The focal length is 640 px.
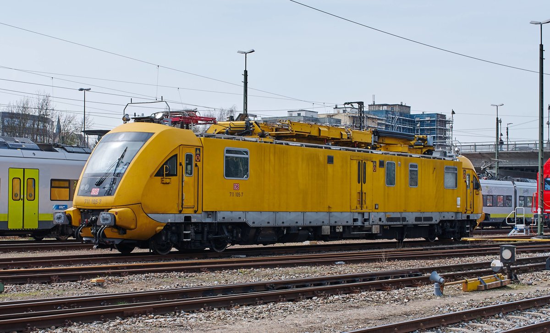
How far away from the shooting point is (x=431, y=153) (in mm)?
25359

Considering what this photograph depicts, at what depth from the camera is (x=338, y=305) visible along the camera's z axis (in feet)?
36.3

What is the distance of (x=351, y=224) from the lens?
69.7 ft

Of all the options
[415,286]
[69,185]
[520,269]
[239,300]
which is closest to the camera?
[239,300]

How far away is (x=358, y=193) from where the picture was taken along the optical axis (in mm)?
21547

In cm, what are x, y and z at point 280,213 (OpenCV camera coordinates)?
(17, 142, 1908)

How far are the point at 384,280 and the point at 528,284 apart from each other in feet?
12.0

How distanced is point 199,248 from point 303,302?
7.15 m

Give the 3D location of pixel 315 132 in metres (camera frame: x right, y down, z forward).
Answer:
(1.31, -1.10, 20.91)

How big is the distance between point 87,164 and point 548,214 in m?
26.1

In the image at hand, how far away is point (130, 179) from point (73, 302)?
623 centimetres

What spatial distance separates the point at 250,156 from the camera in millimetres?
18344

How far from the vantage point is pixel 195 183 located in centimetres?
1698

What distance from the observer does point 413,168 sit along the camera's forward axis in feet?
76.7

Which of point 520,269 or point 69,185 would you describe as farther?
point 69,185

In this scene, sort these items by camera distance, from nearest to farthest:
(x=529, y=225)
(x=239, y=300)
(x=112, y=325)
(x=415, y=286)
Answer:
1. (x=112, y=325)
2. (x=239, y=300)
3. (x=415, y=286)
4. (x=529, y=225)

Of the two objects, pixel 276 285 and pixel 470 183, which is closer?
pixel 276 285

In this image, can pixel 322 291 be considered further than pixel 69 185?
No

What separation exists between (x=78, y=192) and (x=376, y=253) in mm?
8676

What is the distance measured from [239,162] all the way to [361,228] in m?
5.97

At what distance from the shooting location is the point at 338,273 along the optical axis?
48.5 feet

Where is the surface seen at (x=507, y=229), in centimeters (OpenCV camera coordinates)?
(1463, 396, 4016)

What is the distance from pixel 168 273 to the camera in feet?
45.0
